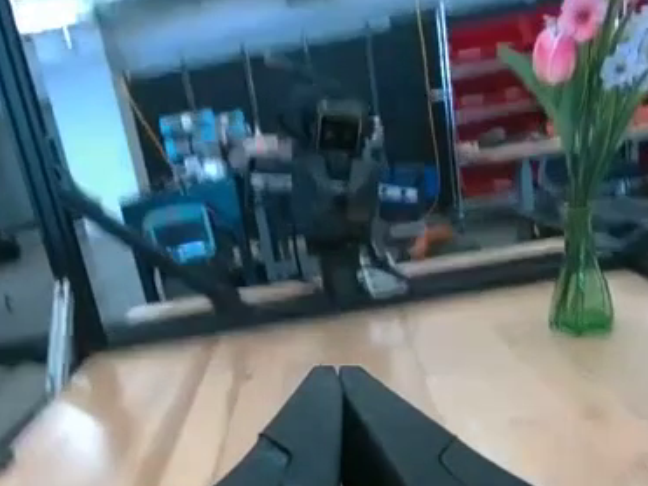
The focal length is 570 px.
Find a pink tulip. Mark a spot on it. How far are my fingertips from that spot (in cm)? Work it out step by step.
Where the fingertips would meet: at (341, 386), depth: about 10.9 cm
Pink tulip: at (554, 49), depth: about 45.7 cm
Ahead = object depth - fingertip depth = 45.7 - 10.9 = 34.8 cm
Right of the fingertips: about 20.8 cm
Down from the fingertips: about -21.5 cm
Distance = sqrt(ahead^2 + right^2 + down^2) = sqrt(34.8^2 + 20.8^2 + (-21.5)^2) = 45.9 cm
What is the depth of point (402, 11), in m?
4.333
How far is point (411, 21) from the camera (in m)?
4.273
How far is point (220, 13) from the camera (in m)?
4.623
